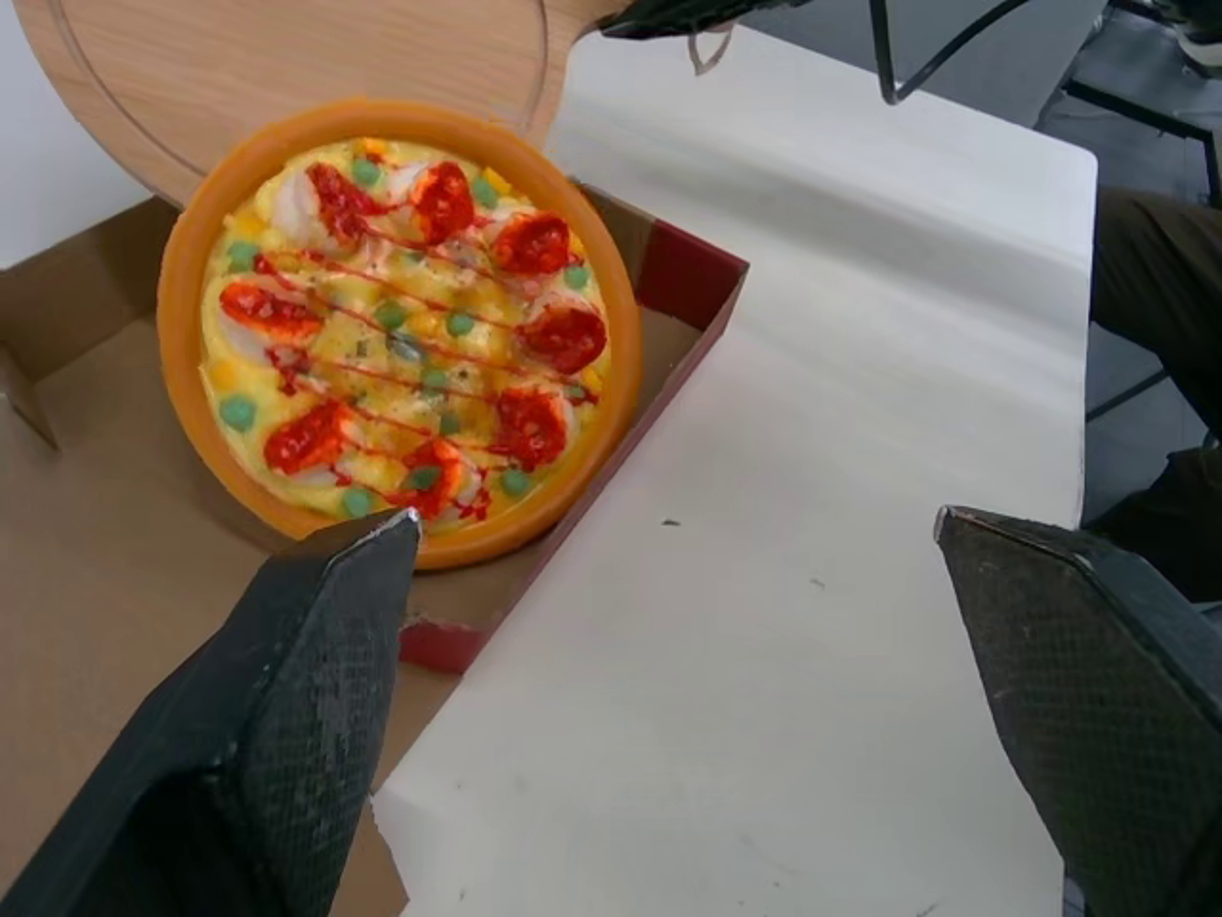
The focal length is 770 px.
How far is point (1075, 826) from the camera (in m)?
0.074
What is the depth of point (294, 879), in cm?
6.4
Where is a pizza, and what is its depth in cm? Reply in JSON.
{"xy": [405, 335], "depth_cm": 25.9}
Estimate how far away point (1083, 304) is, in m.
0.439
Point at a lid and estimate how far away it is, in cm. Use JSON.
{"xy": [167, 81], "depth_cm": 26.2}
